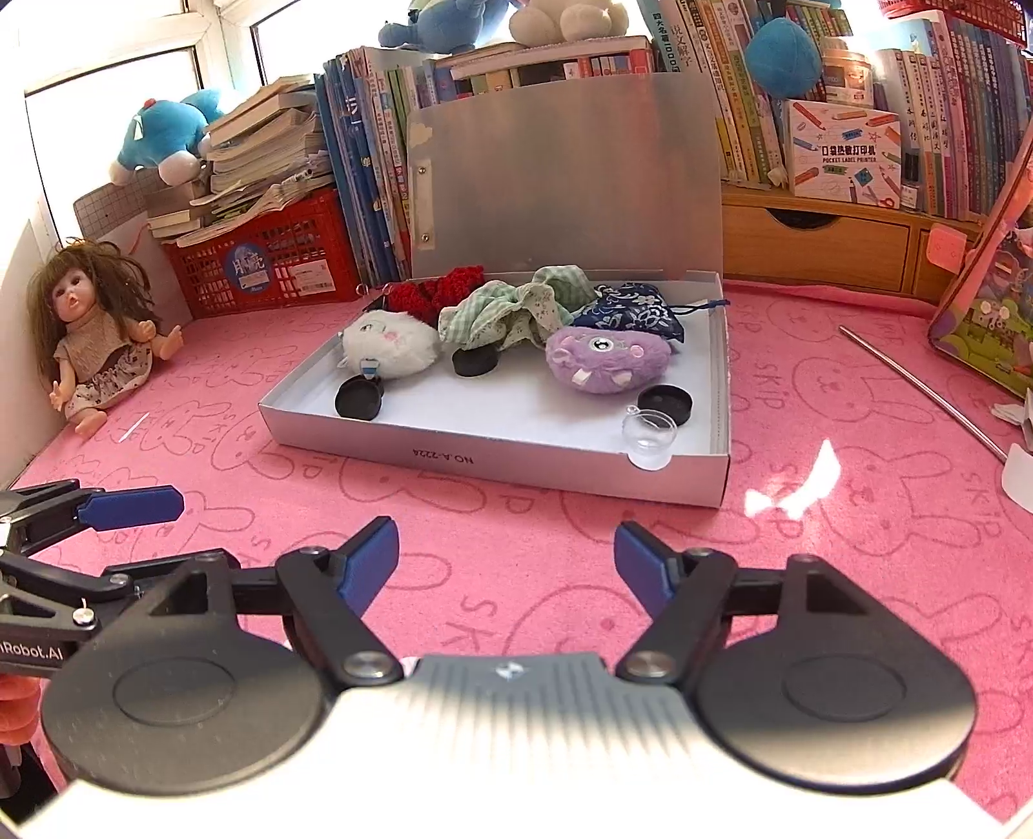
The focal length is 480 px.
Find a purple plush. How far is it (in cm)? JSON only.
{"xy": [586, 359], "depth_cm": 28.4}
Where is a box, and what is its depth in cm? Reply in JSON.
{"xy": [840, 150], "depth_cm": 31.8}
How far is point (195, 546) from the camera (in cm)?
25.2
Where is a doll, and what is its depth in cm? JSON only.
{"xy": [102, 319], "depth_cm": 45.5}
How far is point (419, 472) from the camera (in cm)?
27.9
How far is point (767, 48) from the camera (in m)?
0.30
